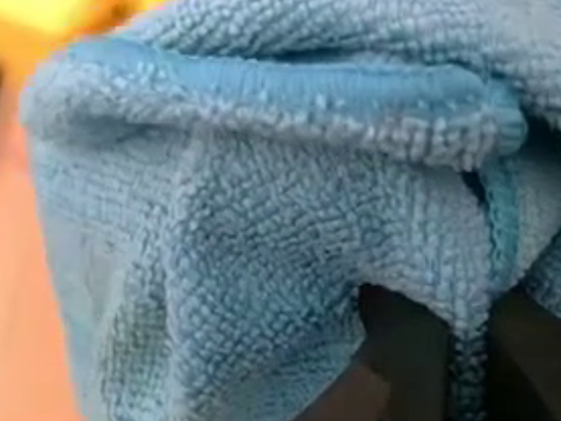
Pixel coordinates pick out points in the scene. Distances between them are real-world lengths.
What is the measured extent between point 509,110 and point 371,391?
1.58 inches

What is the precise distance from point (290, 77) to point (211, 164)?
0.016 m

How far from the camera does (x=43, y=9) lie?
1.017 feet

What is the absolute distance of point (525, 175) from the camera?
87 mm

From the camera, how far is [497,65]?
0.082 m

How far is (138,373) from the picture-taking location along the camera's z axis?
107 mm

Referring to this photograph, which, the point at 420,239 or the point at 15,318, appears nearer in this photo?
the point at 420,239

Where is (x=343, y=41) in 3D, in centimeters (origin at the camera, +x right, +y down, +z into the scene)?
(0.9, -2.3, 8.7)

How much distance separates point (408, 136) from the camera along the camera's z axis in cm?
8.2

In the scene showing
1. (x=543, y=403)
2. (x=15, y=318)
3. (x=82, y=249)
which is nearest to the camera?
(x=543, y=403)

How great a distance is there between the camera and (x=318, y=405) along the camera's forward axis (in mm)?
65

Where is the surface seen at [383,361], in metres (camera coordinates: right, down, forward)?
(0.012, 0.017, 0.073)

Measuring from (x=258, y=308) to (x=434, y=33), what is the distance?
0.045 meters

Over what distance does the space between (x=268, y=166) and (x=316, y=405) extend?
0.115 ft

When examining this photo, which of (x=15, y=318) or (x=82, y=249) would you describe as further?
(x=15, y=318)

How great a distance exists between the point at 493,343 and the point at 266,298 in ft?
0.106

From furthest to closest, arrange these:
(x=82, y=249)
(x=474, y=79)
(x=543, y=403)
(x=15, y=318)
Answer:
1. (x=15, y=318)
2. (x=82, y=249)
3. (x=474, y=79)
4. (x=543, y=403)

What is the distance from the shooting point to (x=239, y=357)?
0.097 metres

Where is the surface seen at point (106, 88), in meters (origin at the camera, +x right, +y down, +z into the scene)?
(-0.023, -0.016, 0.092)

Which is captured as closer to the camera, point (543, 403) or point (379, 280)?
point (543, 403)

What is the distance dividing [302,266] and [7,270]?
1.259 ft

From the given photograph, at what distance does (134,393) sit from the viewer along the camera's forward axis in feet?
0.357

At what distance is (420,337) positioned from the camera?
7.9 centimetres
